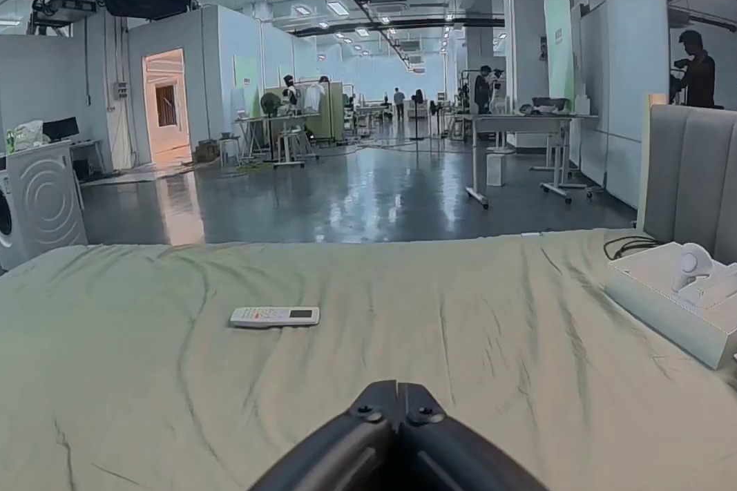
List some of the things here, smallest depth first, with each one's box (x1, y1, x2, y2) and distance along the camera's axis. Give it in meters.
white remote control: [230, 307, 320, 328], 0.654 m
white desk: [466, 113, 597, 209], 3.130 m
white desk: [63, 137, 104, 176], 5.912 m
white desk: [235, 113, 316, 166], 6.396 m
white desk: [353, 104, 384, 137], 6.802 m

